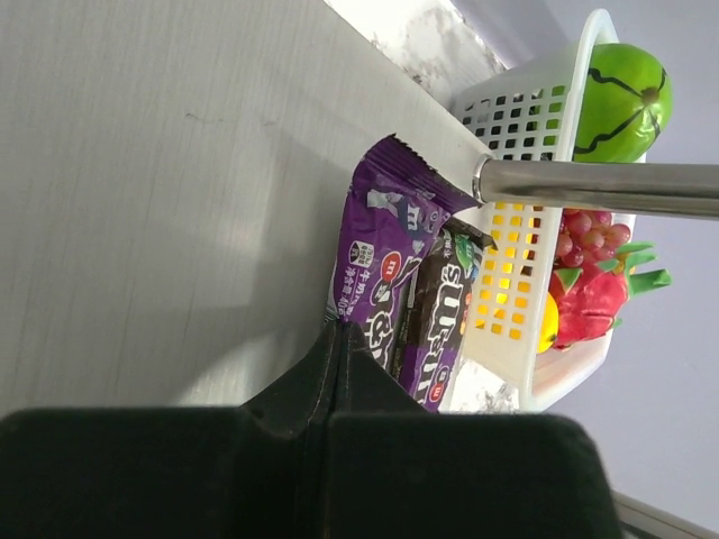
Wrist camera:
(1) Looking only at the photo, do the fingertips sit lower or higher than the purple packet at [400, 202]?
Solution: lower
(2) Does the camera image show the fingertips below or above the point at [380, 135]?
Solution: below
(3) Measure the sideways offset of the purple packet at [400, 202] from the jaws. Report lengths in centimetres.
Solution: 1.9 cm to the right
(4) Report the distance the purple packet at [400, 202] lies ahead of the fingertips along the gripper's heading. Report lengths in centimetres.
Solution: 3.4 cm
